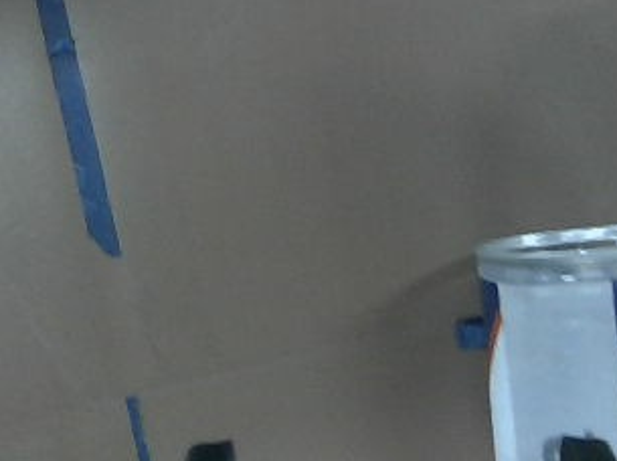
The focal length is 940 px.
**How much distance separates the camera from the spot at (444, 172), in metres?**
It's 0.355 m away.

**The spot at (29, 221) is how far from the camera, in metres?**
0.351 m or so.

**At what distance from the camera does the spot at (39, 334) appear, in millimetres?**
It's roughly 353 mm from the lens.

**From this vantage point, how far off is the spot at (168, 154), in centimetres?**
About 35.1 cm.

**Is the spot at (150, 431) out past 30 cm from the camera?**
yep

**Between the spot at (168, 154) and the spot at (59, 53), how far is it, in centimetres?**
Approximately 5.6 cm.

